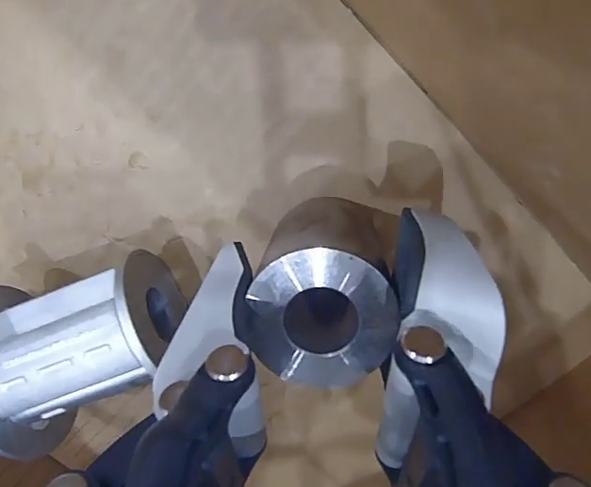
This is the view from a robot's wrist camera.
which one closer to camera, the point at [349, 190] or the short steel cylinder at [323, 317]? short steel cylinder at [323, 317]
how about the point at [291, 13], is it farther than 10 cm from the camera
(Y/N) Y
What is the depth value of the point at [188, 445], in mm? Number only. 78
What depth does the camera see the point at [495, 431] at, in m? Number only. 0.076
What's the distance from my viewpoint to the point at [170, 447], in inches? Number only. 3.0
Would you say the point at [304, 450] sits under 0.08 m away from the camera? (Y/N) N
